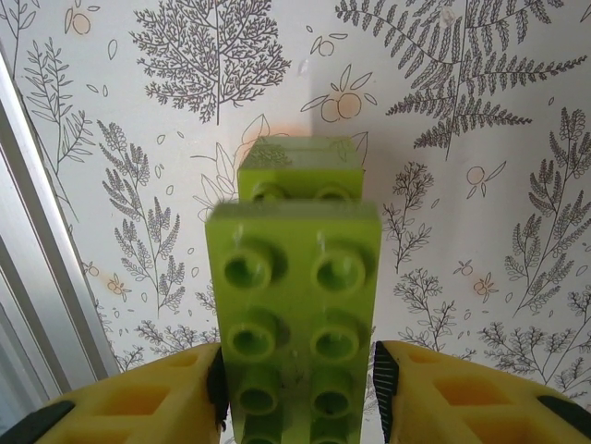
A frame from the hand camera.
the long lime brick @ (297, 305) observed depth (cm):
8
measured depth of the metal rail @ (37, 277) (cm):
20
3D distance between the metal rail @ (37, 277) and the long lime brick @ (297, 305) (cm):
20
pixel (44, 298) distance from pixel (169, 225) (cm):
10
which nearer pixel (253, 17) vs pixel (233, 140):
pixel (253, 17)
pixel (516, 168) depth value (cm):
16
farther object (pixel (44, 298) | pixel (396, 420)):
pixel (44, 298)
